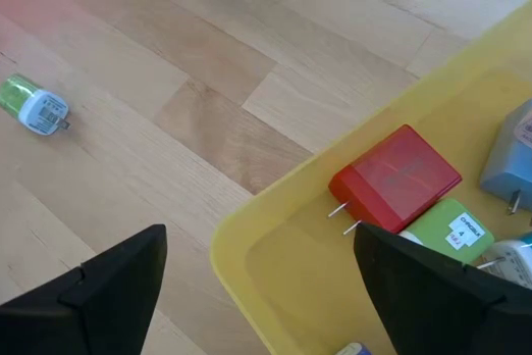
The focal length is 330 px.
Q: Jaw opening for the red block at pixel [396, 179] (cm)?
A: 5.9cm
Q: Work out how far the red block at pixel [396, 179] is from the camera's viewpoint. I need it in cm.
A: 18.4cm
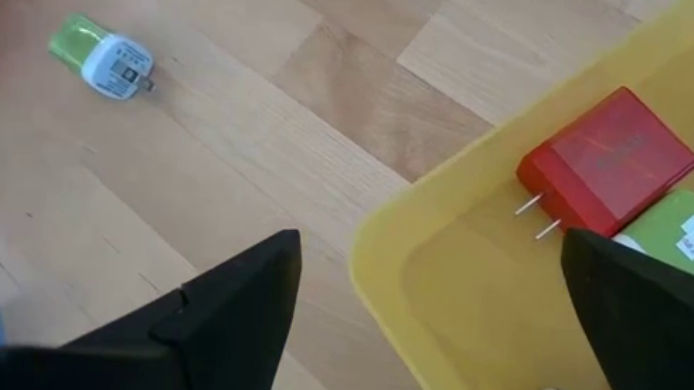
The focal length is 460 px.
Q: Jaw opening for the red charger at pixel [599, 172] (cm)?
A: 5.9cm
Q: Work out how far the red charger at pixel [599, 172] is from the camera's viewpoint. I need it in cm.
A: 18.3cm
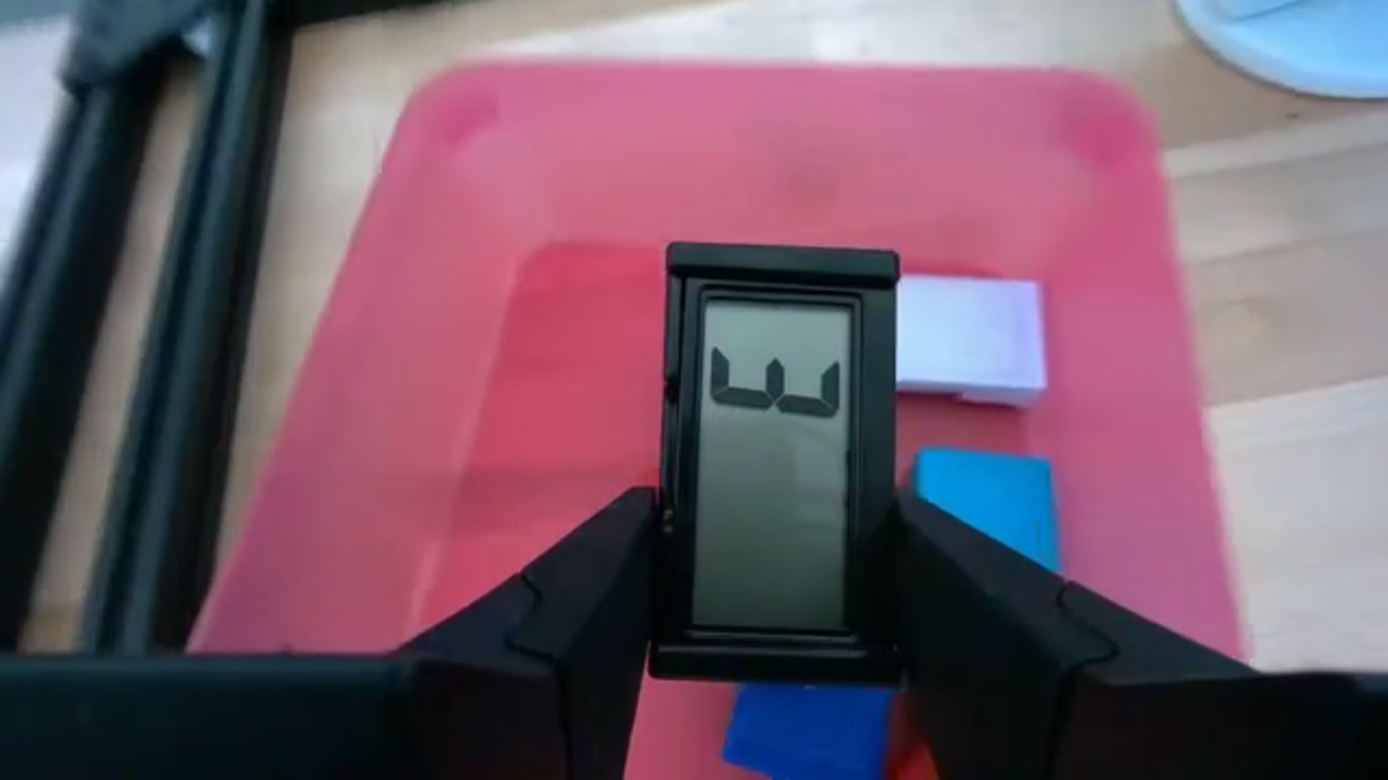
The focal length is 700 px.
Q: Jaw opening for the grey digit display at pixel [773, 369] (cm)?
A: 2.2cm
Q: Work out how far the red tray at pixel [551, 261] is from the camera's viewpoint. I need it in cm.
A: 24.6cm
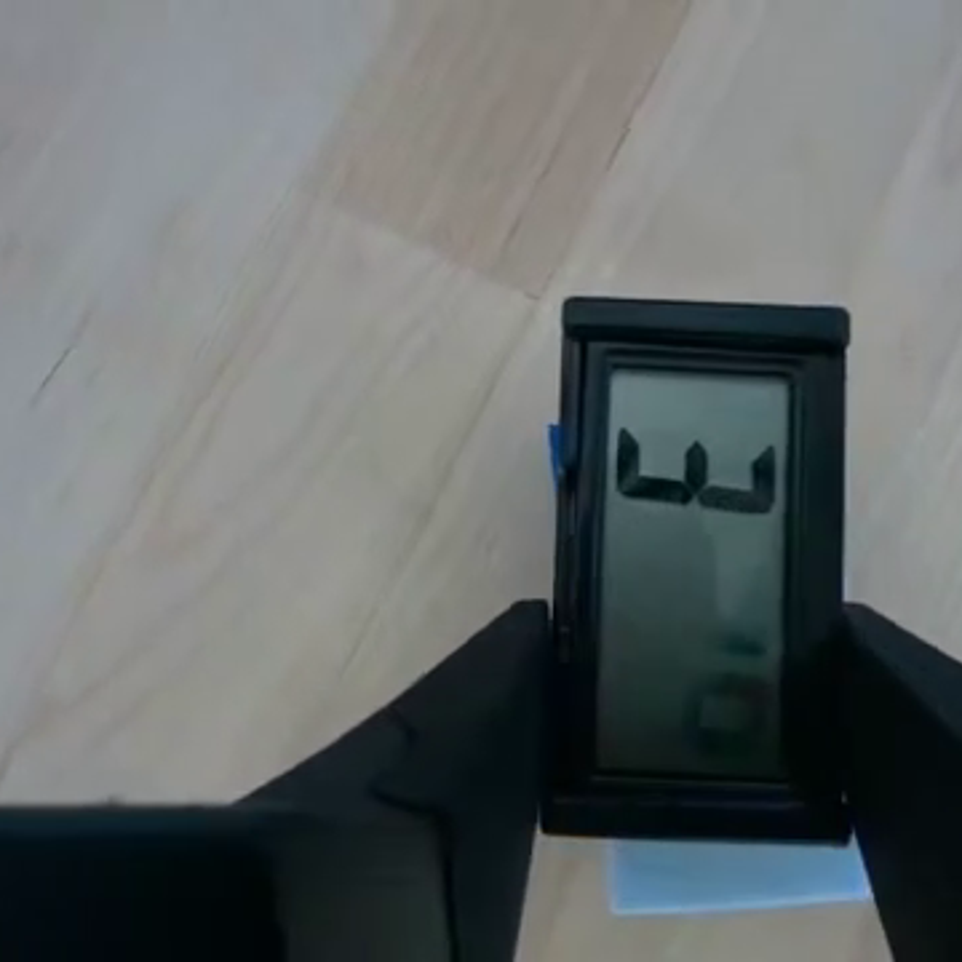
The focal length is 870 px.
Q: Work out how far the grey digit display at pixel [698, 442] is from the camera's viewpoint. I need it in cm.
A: 10.4cm
